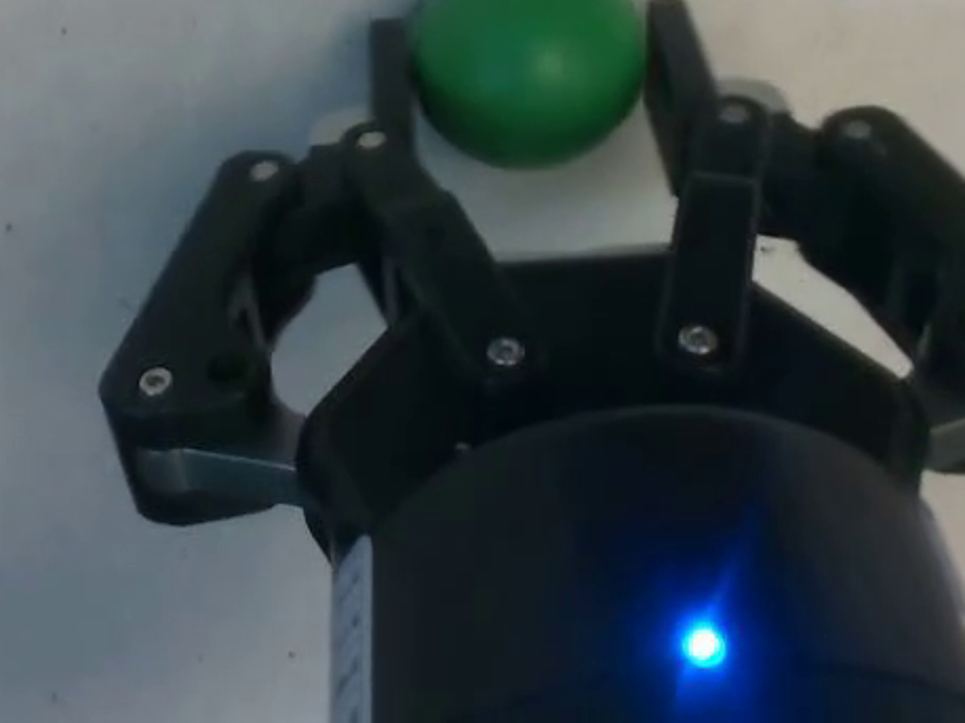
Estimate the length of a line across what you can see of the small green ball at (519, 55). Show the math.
Physical size ≈ 4.2 cm
Edges: (416, 55), (643, 55)
Size in the image = 643 − 416 = 227 px
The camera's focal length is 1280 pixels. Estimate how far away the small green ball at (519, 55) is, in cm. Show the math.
Depth = focal length × physical size / size in the image = 1280 × 4.2 / 227 = 23.7 cm
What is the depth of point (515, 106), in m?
0.229
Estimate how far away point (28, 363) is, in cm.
31.3
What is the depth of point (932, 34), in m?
0.275
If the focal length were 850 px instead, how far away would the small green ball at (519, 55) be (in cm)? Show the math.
Depth = focal length × physical size / size in the image = 850 × 4.2 / 227 = 15.7 cm
